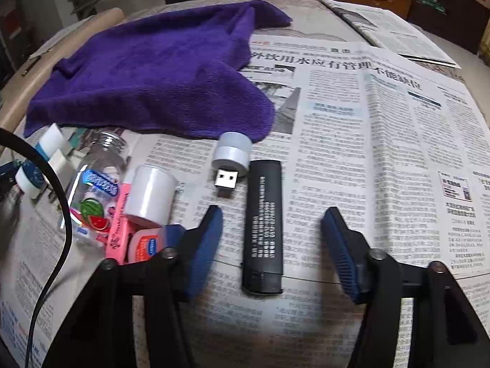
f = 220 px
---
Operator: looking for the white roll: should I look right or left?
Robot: left
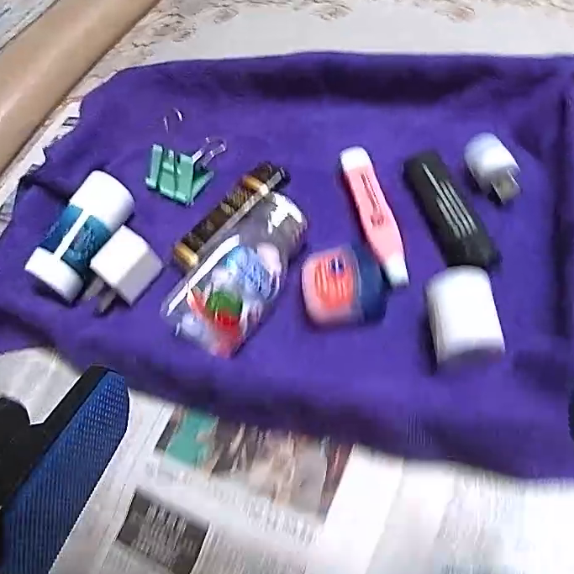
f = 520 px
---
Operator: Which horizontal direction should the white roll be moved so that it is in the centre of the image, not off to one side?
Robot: left
